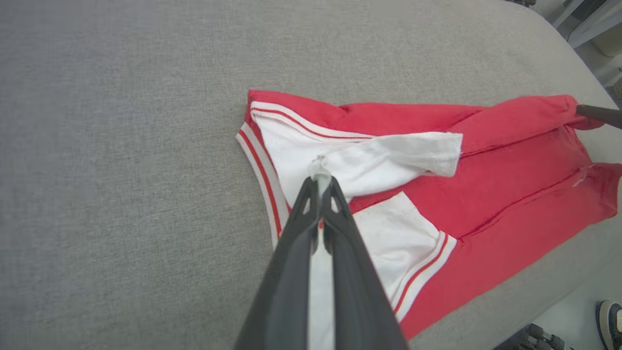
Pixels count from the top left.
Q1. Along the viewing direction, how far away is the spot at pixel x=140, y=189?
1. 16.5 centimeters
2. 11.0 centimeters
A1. 1.

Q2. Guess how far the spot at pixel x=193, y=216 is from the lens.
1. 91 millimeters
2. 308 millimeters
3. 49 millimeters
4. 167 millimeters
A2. 4.

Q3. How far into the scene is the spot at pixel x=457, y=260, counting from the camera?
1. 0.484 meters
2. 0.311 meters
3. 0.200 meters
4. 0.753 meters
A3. 3.

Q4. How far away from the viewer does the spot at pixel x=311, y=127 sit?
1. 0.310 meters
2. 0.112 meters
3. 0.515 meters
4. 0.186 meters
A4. 4.

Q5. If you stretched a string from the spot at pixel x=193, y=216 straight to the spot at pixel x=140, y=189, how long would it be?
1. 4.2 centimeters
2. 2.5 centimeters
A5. 1.

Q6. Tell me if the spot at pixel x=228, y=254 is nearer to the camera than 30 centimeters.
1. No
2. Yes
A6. 2.

